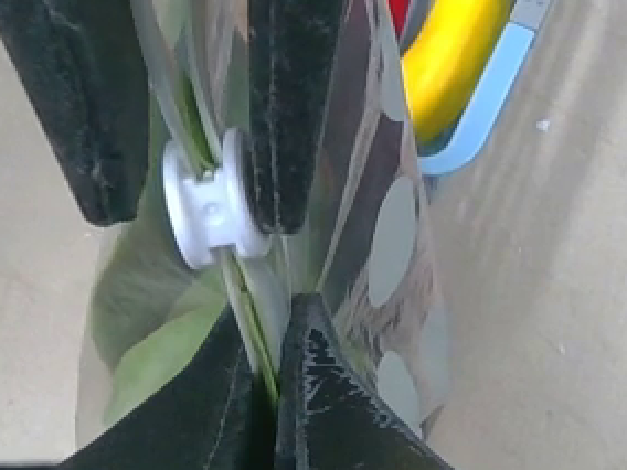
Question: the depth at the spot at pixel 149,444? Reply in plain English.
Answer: It's about 3 in away.

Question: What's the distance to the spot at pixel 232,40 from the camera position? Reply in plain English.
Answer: Close to 4 in.

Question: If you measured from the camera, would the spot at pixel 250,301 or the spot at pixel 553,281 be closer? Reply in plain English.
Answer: The spot at pixel 250,301 is closer.

